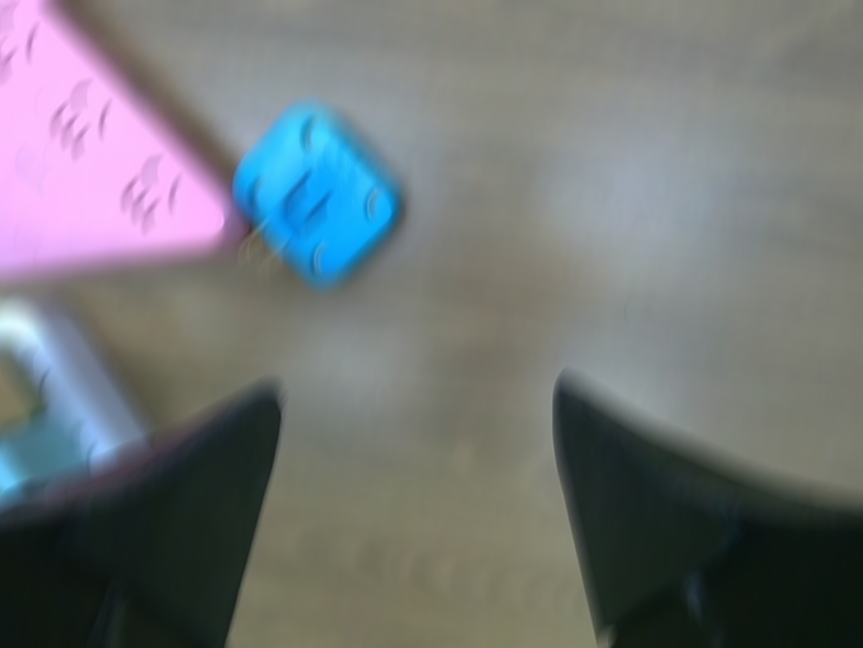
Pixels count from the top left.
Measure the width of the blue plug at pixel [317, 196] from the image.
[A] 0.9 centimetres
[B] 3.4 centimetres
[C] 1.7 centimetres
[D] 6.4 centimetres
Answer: [D] 6.4 centimetres
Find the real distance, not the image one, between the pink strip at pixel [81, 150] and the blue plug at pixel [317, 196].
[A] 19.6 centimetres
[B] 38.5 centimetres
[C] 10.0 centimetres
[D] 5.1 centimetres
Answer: [C] 10.0 centimetres
